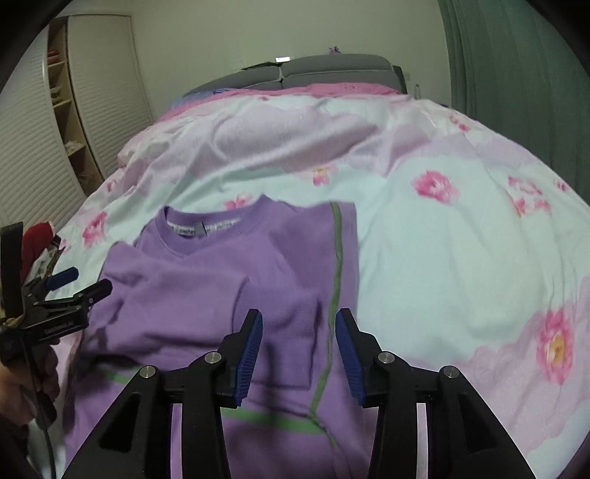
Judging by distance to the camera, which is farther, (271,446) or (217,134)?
(217,134)

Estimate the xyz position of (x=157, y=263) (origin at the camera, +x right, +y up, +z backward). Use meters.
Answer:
(-0.151, -0.010, -0.211)

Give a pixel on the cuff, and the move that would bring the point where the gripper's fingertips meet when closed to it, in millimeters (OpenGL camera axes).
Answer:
[291,324], offset (-6, -12, -23)

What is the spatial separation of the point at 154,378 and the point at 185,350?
0.326 ft

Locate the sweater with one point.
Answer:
[228, 294]

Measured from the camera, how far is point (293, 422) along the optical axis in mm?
119

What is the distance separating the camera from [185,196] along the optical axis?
0.988ft

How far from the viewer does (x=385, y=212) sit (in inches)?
8.95

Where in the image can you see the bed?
(442,258)

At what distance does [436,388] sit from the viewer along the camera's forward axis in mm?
61

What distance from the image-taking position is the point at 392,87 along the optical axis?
4.109ft

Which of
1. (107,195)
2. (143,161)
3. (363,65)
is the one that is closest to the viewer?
(143,161)

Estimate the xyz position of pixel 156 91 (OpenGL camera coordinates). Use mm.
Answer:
(-1436, 1655, -1518)

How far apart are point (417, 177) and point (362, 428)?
285mm

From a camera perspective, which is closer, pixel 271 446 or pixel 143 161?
pixel 271 446

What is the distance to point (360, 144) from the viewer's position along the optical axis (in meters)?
0.331

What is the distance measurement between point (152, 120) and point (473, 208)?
264.9 cm

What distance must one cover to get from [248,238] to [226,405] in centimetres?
17.5

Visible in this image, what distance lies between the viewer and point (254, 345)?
99 millimetres

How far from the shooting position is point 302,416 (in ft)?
0.397
